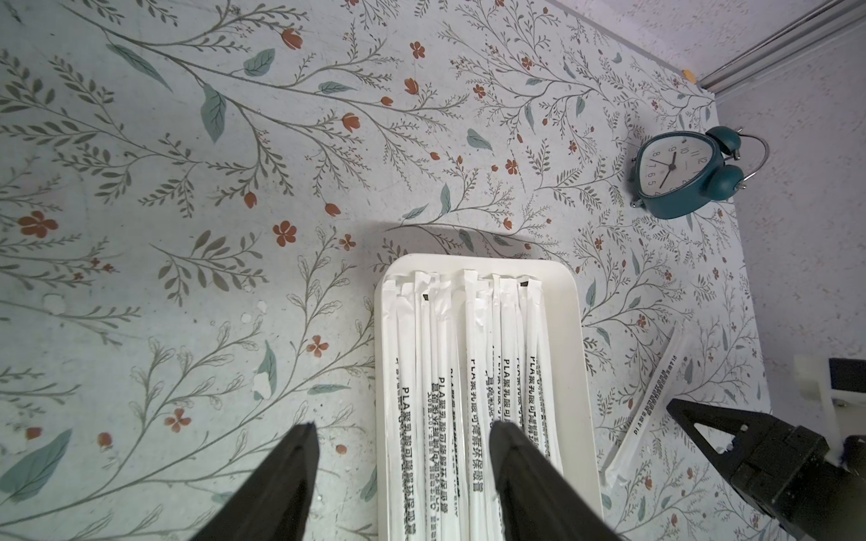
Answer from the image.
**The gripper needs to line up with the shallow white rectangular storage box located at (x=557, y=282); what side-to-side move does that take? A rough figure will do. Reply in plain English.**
About 13 centimetres to the right.

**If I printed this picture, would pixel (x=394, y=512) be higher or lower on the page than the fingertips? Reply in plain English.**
Pixel (x=394, y=512) is lower in the picture.

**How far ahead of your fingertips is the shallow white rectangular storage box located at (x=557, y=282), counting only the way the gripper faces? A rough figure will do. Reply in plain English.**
Something like 18 centimetres.

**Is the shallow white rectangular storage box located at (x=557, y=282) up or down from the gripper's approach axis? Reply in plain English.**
Move the gripper down.

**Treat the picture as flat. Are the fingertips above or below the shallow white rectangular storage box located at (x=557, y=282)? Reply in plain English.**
The fingertips appear below the shallow white rectangular storage box located at (x=557, y=282) in the picture.

